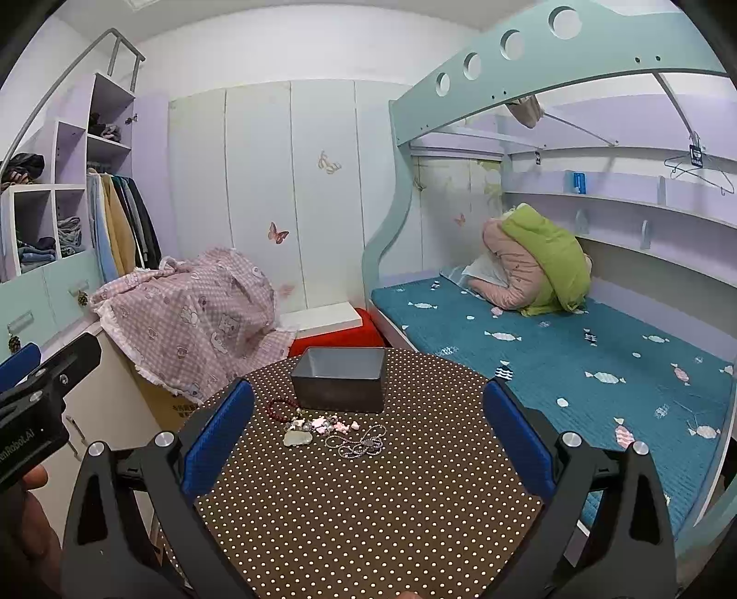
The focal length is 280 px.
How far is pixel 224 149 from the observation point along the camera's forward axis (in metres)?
1.31

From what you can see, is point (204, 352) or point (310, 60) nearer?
point (204, 352)

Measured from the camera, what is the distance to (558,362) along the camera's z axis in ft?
2.91

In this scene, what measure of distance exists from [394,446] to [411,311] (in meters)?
1.15

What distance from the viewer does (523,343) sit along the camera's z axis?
105.3cm

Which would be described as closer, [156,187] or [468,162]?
[156,187]

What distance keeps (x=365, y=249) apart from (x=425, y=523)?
1.61m

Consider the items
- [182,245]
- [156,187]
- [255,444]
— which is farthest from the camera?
[182,245]

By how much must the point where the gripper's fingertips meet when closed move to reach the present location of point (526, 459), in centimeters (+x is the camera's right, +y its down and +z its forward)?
(4.8, 1.3, -6.1)

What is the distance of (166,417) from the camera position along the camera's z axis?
955 millimetres

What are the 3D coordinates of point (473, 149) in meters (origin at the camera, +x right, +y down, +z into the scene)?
(0.737, -1.057, 1.691)

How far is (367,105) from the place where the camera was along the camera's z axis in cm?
146.3

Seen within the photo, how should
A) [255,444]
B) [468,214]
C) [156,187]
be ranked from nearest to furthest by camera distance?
1. [255,444]
2. [156,187]
3. [468,214]

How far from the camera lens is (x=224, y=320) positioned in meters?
1.02

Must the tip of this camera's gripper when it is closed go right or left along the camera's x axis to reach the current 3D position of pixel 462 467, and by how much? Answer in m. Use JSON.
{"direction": "right", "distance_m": 0.117}

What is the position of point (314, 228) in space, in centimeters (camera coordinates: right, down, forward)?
(-31.6, -42.6, 162.8)

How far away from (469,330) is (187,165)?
1.76 meters

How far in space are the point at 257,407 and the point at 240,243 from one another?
51.62 inches

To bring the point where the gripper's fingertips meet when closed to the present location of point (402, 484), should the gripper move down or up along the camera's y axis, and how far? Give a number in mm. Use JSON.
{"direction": "down", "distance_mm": 185}

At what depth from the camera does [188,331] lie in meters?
0.85

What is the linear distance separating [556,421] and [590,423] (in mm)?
116

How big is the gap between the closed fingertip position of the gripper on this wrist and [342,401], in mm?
319

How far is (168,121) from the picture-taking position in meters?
1.11

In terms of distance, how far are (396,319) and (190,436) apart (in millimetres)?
1375

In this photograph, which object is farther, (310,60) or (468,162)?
(468,162)

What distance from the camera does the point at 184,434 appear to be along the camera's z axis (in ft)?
0.22

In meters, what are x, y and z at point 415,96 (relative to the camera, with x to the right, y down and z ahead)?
(0.247, -1.057, 1.190)
